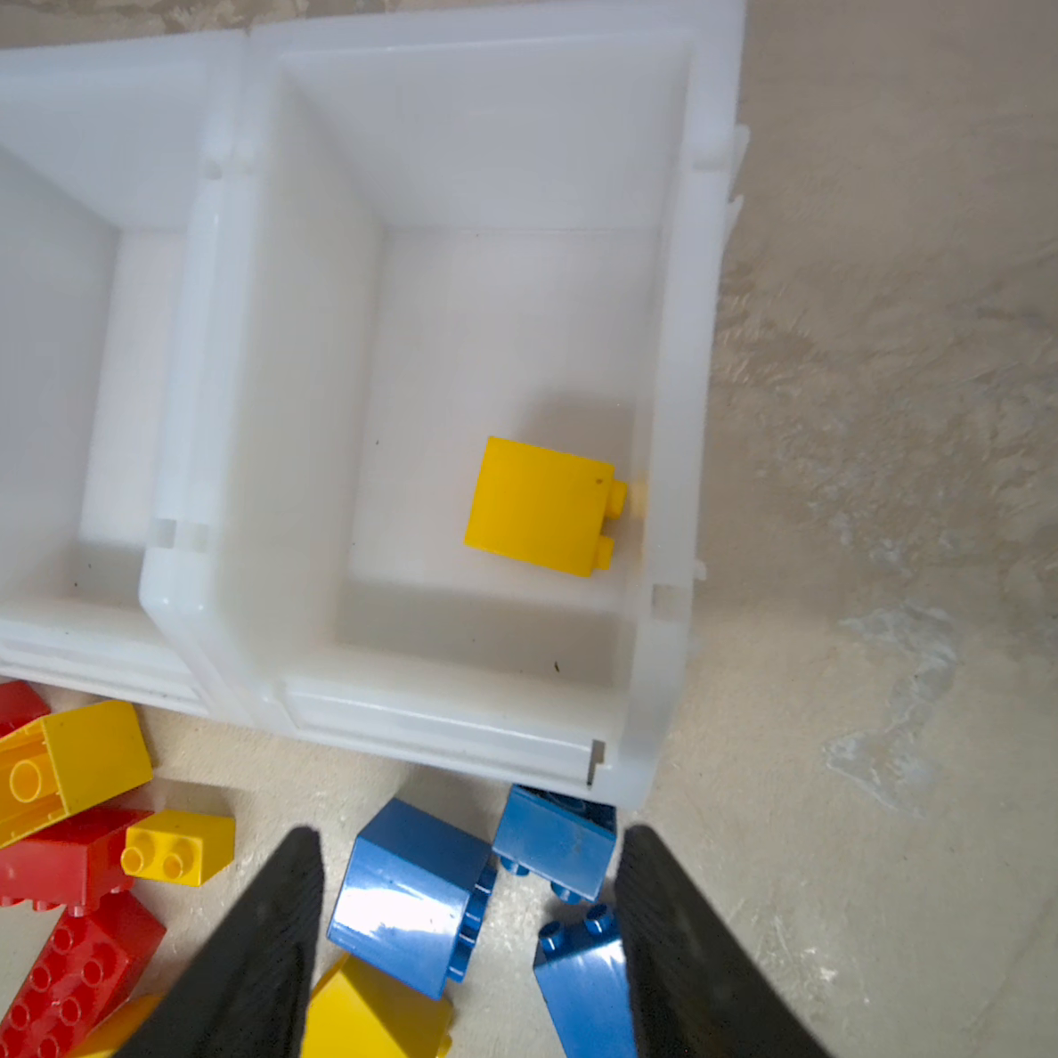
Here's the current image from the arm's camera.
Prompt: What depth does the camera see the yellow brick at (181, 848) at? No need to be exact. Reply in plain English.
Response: The depth of the yellow brick at (181, 848) is 21 cm.

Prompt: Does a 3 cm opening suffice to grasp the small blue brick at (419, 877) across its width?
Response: No.

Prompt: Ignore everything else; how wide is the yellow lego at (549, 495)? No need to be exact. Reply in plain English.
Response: Edge to edge, the yellow lego at (549, 495) spans 4 cm.

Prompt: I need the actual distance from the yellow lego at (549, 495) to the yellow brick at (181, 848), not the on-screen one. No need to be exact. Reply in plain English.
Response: Going straight from the yellow lego at (549, 495) to the yellow brick at (181, 848) covers 17 cm.

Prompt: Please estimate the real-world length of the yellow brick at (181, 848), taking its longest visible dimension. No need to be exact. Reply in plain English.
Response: Judging from the image, the yellow brick at (181, 848) is about 4 cm long.

